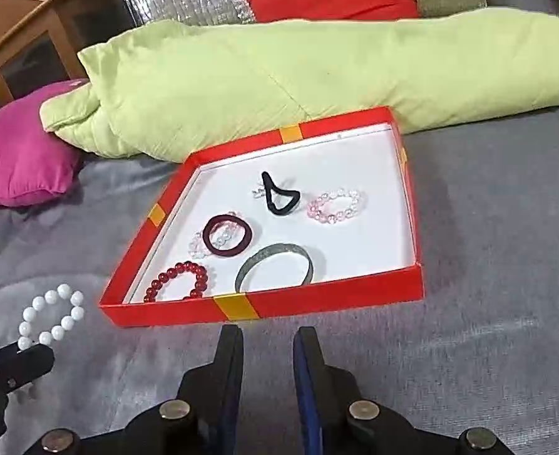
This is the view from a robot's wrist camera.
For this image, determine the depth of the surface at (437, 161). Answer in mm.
358 millimeters
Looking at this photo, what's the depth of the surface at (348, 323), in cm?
24.1 centimeters
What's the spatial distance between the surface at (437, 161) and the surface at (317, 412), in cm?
33.4 centimeters
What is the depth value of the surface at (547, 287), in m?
0.204 meters
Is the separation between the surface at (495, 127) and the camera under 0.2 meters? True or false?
false
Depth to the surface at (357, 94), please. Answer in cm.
42.2 centimeters
